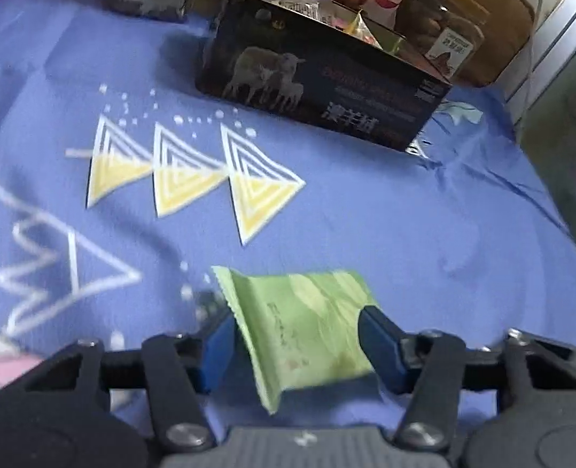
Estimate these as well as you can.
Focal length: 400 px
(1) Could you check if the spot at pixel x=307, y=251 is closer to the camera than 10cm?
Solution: nope
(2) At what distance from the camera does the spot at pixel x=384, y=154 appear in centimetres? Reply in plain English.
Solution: The distance between the camera and the spot at pixel x=384, y=154 comes out to 33.4cm.
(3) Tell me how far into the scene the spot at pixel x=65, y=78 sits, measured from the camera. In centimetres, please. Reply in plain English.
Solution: In this image, the depth of the spot at pixel x=65, y=78 is roughly 21.7cm.
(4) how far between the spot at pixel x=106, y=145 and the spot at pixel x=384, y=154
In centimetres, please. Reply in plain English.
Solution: Between the spot at pixel x=106, y=145 and the spot at pixel x=384, y=154, the distance is 22.9cm.
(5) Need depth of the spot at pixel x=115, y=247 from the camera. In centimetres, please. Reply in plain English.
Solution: The distance between the camera and the spot at pixel x=115, y=247 comes out to 16.6cm.
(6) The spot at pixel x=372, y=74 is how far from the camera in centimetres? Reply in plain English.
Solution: Seen from the camera, the spot at pixel x=372, y=74 lies at a depth of 29.0cm.
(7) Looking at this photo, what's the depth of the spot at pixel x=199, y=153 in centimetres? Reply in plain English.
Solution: The photo places the spot at pixel x=199, y=153 at a depth of 23.4cm.
